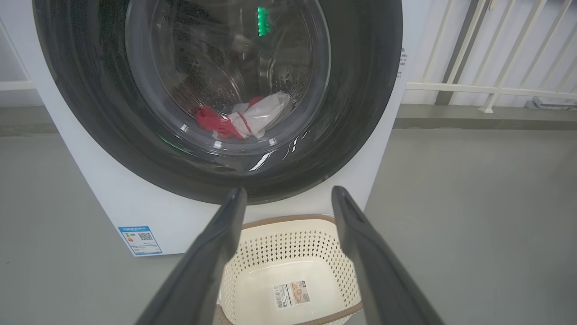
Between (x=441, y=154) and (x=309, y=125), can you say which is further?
(x=441, y=154)

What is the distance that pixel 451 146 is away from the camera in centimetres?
108.9

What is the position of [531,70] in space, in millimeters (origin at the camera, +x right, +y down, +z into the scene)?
(1346, -482, 1130)

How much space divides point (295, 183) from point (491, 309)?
565 mm

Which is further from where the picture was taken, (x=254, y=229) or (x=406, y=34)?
(x=254, y=229)

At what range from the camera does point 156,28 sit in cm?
33.8

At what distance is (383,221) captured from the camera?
707 millimetres

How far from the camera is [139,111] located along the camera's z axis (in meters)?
0.351

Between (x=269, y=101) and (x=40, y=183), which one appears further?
(x=40, y=183)

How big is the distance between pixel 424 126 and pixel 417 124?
0.057 metres

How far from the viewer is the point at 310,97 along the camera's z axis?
40.3cm

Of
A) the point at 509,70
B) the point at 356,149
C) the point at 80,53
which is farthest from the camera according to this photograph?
the point at 509,70

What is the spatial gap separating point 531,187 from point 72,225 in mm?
1681

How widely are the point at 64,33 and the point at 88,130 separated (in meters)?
0.132

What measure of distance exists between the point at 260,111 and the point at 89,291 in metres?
0.606

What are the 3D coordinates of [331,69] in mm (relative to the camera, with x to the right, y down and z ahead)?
(70, -138, 348)

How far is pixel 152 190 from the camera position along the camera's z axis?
0.453m

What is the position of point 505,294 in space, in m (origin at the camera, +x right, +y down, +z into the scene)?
(0.548, 0.345, 0.518)

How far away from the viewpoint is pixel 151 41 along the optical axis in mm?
344

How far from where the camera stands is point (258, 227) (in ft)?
1.734

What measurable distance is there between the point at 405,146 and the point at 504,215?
466 millimetres

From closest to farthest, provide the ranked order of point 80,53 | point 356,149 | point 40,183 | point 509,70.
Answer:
point 80,53, point 356,149, point 40,183, point 509,70

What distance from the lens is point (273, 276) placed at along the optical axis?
0.555 meters
